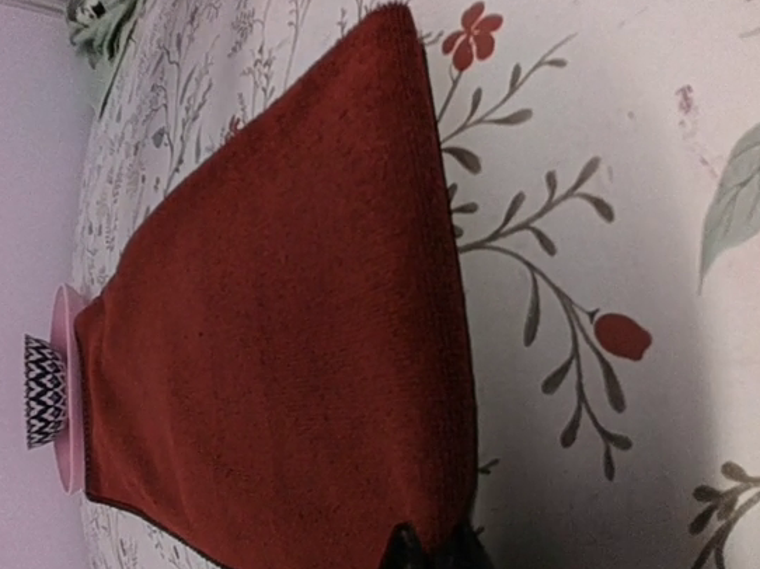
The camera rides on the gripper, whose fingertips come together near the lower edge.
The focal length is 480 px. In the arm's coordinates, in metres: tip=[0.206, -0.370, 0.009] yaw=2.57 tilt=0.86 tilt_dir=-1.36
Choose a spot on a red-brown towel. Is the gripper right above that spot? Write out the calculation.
Red-brown towel: pixel (275, 349)
Going straight down, the gripper lands at: (445, 535)
Offset right in the image ≈ -0.049 m
Offset up in the image ≈ 0.042 m
Image right, in the arm's axes = (cos(yaw), sin(yaw)) = (cos(2.57), sin(2.57)) = (-0.841, 0.541)
Image up, in the arm's axes = (-sin(yaw), cos(yaw)) = (-0.541, -0.841)
Move = offset right * image right + offset up * image up = -0.049 * (-0.841, 0.541) + 0.042 * (-0.541, -0.841) = (0.018, -0.062) m
Goal = tip + move = (0.206, -0.370) + (0.018, -0.062) = (0.224, -0.432) m
Length of the move = sqrt(0.018^2 + (-0.062)^2) = 0.065 m
Lined up (within 0.02 m)? 0.065 >= 0.02, so no
